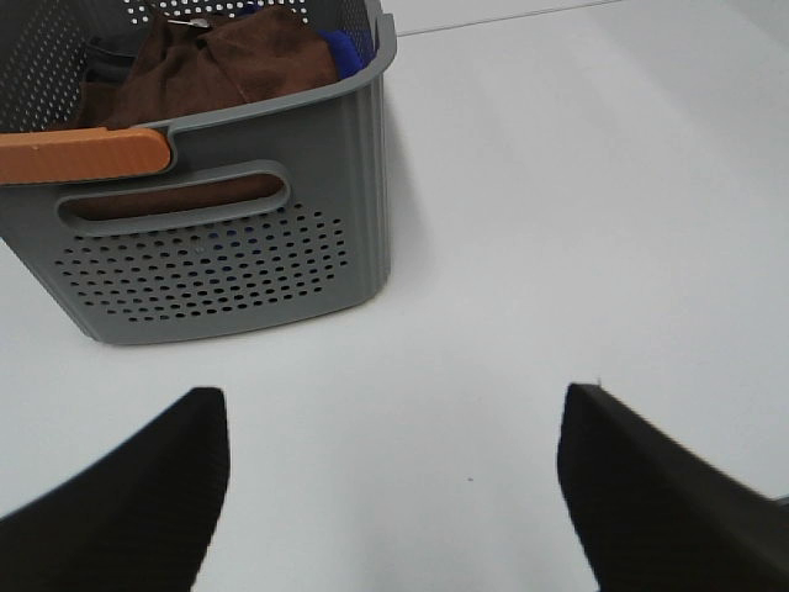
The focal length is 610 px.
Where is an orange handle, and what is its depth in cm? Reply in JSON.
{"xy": [81, 156], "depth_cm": 28.6}
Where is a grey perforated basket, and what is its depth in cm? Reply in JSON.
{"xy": [211, 273], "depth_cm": 37.8}
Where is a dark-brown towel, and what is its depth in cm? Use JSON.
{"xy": [211, 63], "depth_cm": 45.9}
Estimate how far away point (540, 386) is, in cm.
40.4
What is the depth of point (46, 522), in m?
0.072
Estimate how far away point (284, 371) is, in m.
0.420
